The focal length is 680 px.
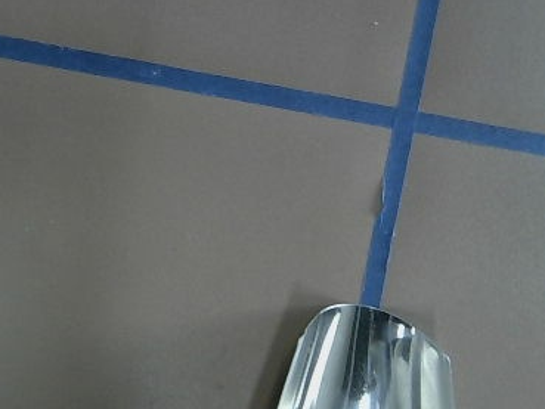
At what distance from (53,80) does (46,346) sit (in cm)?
12.3

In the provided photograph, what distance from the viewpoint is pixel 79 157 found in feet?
1.005

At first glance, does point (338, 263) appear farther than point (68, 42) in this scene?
Yes

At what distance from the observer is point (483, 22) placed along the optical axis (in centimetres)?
32.7

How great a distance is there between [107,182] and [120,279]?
4.6cm

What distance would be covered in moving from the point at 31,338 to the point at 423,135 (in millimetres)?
206

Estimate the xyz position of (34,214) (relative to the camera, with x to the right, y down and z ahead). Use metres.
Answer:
(-0.109, 0.005, 0.306)

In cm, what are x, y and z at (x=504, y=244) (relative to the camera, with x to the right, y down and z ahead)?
(11.0, 1.9, 33.7)

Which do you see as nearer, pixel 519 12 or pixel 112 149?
pixel 112 149

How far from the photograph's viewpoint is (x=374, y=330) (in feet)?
1.053

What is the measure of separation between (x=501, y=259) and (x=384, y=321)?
0.214 ft

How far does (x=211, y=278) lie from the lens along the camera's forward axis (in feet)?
1.048

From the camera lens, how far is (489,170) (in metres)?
0.333

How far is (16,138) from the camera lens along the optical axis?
0.990ft

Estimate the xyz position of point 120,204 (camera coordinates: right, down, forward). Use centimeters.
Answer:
(-7.0, 0.0, 31.1)

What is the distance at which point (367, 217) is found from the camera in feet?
1.073

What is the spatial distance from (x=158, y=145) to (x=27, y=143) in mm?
60

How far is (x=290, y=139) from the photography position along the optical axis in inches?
12.55

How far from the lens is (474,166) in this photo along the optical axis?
33.2cm

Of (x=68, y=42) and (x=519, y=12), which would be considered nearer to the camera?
(x=68, y=42)

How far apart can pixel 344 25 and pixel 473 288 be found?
0.139m
